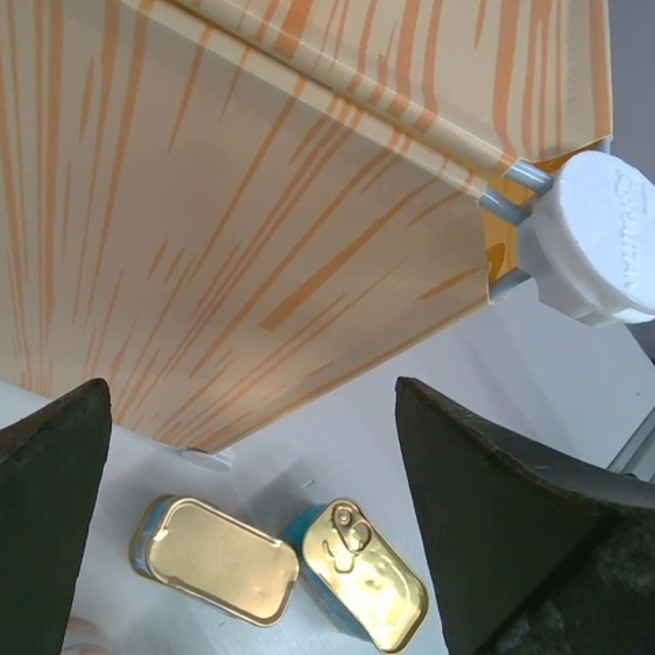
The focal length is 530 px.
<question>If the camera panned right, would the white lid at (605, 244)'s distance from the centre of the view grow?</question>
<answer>no</answer>
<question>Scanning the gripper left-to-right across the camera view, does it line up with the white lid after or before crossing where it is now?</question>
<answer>after</answer>
